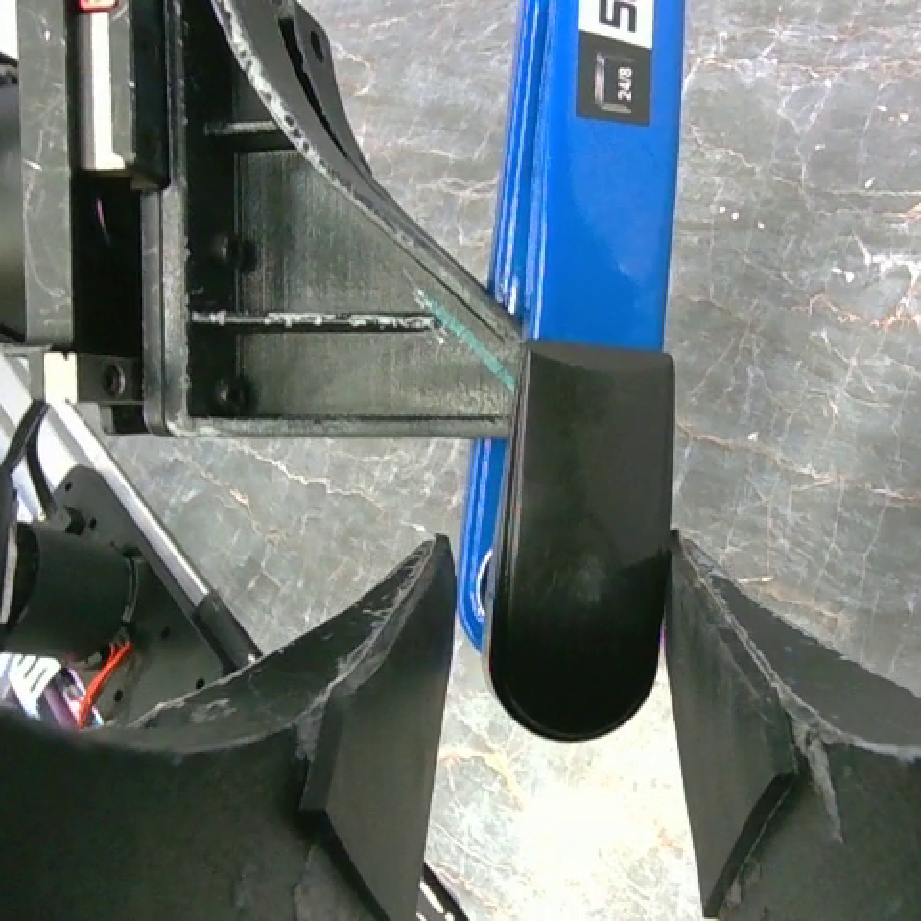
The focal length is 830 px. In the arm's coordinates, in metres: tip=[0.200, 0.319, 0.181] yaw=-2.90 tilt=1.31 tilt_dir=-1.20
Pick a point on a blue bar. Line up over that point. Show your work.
Blue bar: at (590, 167)
Going straight down, the gripper lands at: (557, 556)
Error right in the picture ≈ 0.014 m
Error up in the picture ≈ 0.070 m
Picture right, in the arm's axes = (cos(yaw), sin(yaw)) = (cos(-2.90), sin(-2.90)) = (-0.971, -0.239)
Picture up, in the arm's axes = (-sin(yaw), cos(yaw)) = (0.239, -0.971)
Move = error right * picture right + error up * picture up = 0.014 * (-0.971, -0.239) + 0.070 * (0.239, -0.971) = (0.003, -0.071) m
Target = tip + move = (0.200, 0.319) + (0.003, -0.071) = (0.203, 0.248) m
Length of the move = sqrt(0.003^2 + (-0.071)^2) = 0.071 m
Lined up already (within 0.02 m)? 0.071 >= 0.02, so no
